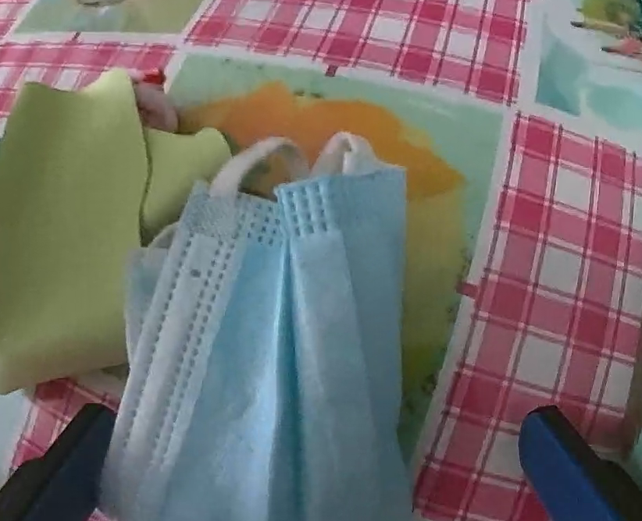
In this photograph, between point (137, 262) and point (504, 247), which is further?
point (504, 247)

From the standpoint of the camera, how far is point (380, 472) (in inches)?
3.64

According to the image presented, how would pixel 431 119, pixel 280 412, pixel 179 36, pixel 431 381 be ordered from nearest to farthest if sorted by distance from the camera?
pixel 280 412 < pixel 431 381 < pixel 431 119 < pixel 179 36

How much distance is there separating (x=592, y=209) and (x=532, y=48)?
0.063 m

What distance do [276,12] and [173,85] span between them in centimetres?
4.8

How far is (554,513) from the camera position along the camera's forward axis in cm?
8.4

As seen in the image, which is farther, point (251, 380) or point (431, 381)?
point (431, 381)

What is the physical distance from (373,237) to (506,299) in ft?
0.156

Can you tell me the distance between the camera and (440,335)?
4.82 inches

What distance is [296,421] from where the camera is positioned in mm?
89

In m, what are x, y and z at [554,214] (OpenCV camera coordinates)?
(0.067, -0.014, 0.127)

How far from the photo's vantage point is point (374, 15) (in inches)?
6.19

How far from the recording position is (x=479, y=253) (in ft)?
0.415

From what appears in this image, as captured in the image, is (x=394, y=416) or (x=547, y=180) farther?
(x=547, y=180)

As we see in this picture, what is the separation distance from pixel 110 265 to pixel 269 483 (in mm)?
62

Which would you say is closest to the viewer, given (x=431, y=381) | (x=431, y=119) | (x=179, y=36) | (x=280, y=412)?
(x=280, y=412)

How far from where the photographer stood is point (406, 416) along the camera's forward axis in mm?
118

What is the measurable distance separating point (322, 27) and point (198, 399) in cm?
13.3

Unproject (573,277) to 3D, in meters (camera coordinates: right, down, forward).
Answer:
(0.071, 0.004, 0.121)

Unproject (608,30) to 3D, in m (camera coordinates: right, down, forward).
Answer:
(0.110, -0.089, 0.145)

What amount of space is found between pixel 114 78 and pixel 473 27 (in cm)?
12.1

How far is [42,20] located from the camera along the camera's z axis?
7.46 inches

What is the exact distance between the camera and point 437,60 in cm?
14.8
